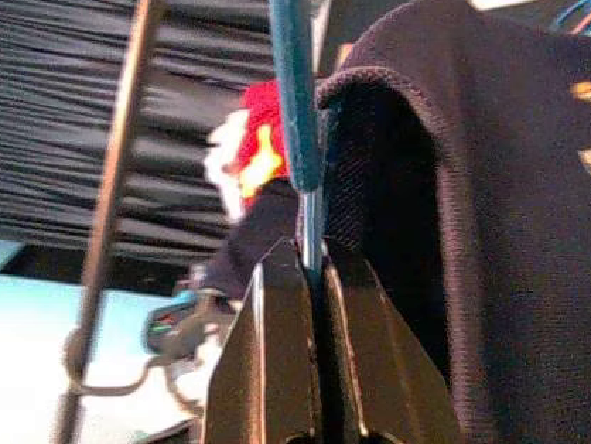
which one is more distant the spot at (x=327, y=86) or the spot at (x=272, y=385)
That's the spot at (x=327, y=86).
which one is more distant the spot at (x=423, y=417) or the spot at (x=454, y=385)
That's the spot at (x=454, y=385).
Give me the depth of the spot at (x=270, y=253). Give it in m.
0.094 metres from the camera.
